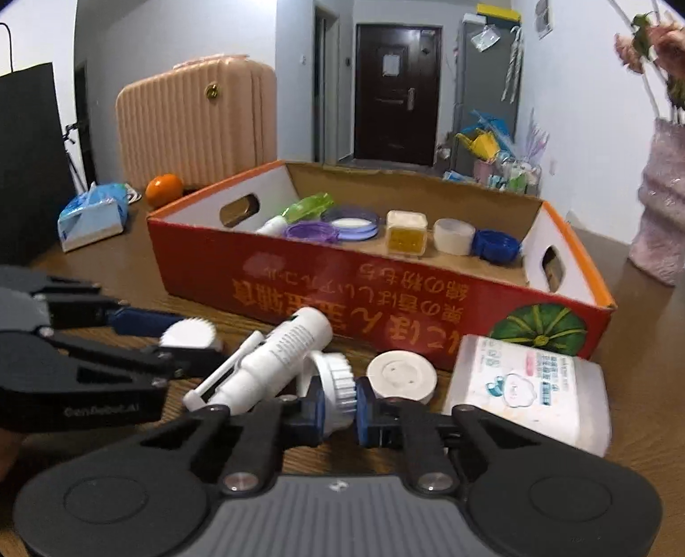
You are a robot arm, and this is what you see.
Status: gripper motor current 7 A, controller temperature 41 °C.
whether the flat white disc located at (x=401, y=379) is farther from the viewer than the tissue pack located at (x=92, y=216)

Nope

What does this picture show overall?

Black robotic grippers reach toward small items on a wooden table, with an open container, a suitcase and a dark door behind them.

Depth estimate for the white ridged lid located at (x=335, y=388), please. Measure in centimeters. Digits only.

12.6

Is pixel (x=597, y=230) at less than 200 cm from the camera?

Yep

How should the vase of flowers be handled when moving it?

Grip the body of the vase firmly and keep it upright so it doesn't tip or damage the flowers.

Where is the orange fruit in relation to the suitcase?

In front of the suitcase

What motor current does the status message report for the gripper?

The gripper motor current is reported as 7 A.

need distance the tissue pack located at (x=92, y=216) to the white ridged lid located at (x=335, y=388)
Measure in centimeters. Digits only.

43.5

